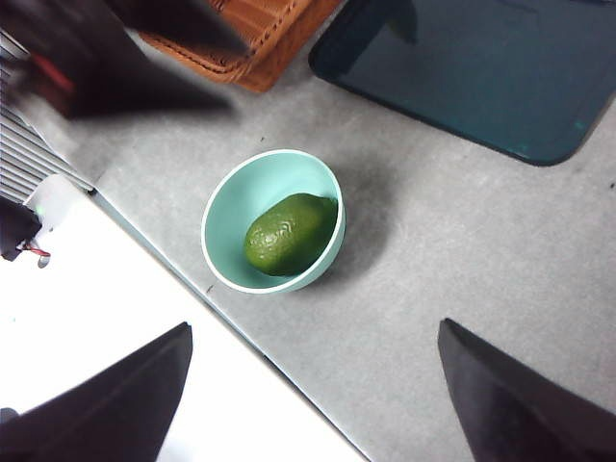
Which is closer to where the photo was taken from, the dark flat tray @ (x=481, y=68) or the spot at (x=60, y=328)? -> the dark flat tray @ (x=481, y=68)
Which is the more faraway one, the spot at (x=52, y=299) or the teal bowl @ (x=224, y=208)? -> the spot at (x=52, y=299)
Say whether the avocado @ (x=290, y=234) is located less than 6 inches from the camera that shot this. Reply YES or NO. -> NO
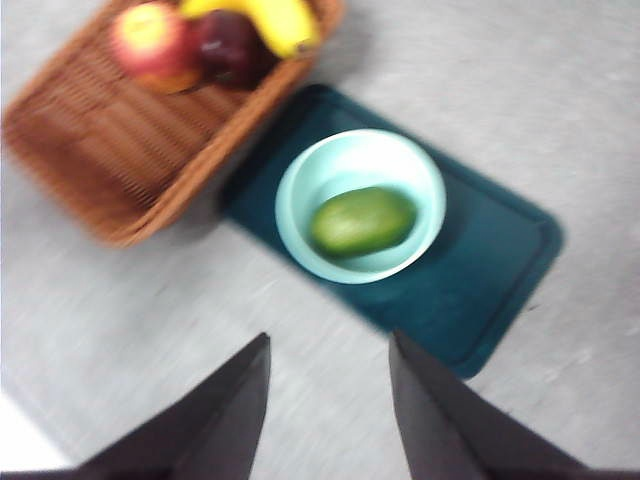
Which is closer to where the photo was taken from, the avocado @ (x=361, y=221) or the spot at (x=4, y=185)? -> the avocado @ (x=361, y=221)
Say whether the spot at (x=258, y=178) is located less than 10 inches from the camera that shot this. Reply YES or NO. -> NO
